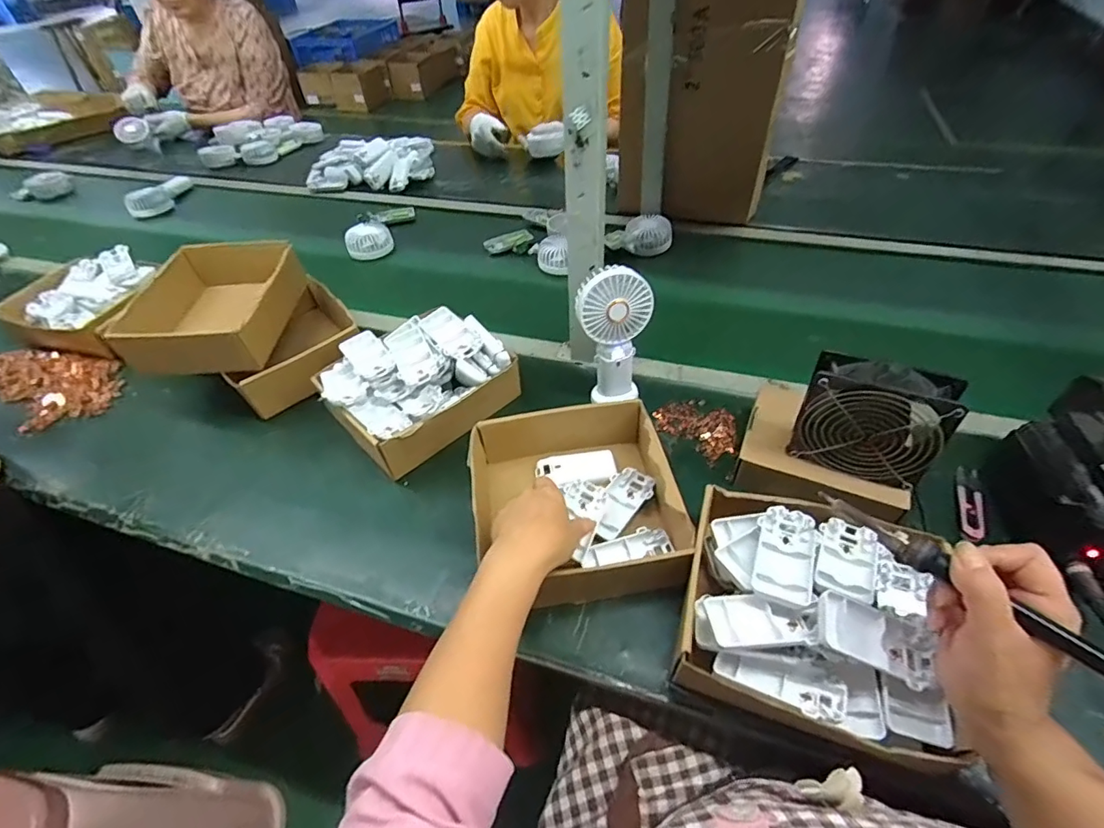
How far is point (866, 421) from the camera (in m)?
0.46
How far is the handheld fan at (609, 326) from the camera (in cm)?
62.5
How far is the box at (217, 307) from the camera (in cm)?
71.9
